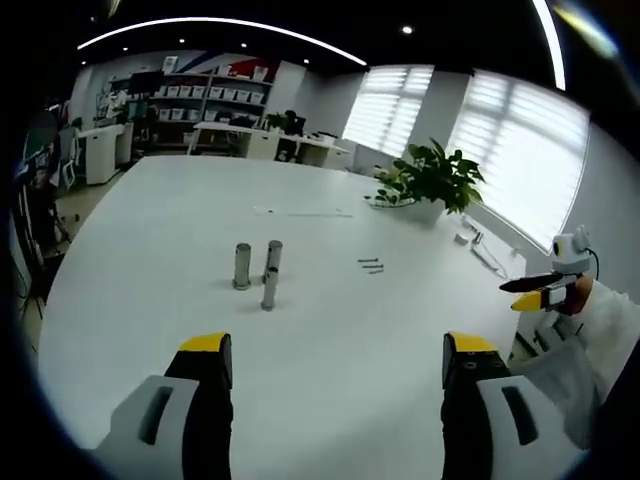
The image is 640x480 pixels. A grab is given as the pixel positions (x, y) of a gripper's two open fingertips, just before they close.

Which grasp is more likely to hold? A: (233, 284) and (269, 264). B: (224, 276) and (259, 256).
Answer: B

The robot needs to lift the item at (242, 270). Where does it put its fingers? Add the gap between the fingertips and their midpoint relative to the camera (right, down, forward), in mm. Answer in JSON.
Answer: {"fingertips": [[227, 264], [257, 267]], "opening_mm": 40, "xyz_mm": [-122, 29, 261]}

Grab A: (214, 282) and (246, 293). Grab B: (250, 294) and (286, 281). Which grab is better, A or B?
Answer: B

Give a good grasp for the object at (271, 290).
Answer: [[249, 284], [290, 292]]

